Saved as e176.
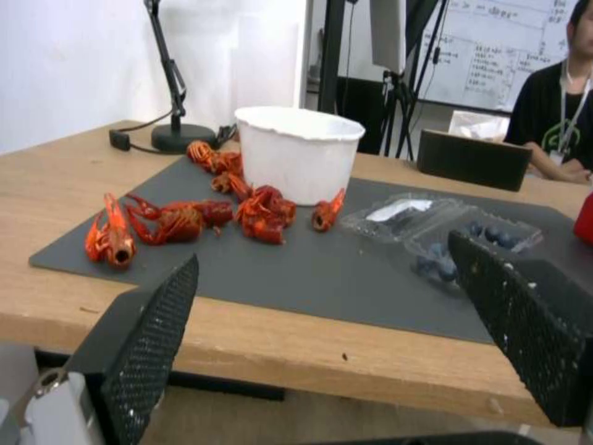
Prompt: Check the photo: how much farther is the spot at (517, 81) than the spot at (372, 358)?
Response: 225.6 cm

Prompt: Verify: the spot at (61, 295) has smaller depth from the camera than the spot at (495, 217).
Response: Yes

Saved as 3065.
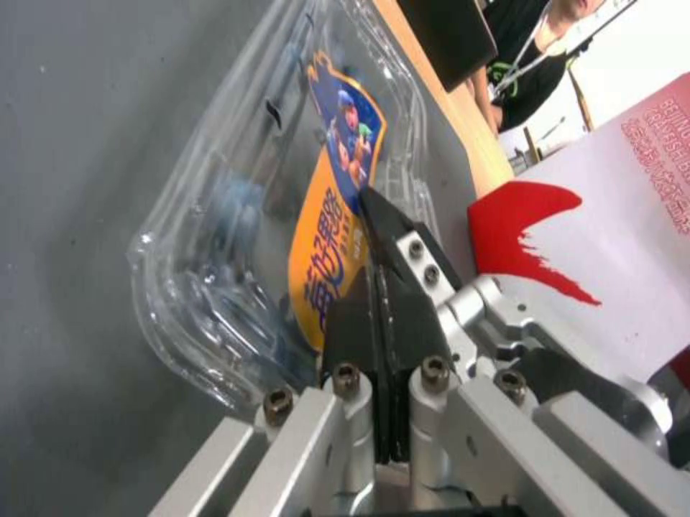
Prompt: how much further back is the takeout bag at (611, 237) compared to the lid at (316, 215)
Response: 10.6 cm

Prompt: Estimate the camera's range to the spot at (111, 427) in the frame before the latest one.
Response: 6.8 cm

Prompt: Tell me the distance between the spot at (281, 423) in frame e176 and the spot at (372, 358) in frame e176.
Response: 98.0 cm

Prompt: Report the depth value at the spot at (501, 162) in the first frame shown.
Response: 68.4 cm

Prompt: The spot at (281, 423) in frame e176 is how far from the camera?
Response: 109.8 cm

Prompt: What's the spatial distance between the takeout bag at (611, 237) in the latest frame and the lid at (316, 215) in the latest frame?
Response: 23.3 cm

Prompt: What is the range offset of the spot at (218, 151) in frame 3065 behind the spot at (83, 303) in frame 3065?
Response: 5.3 cm

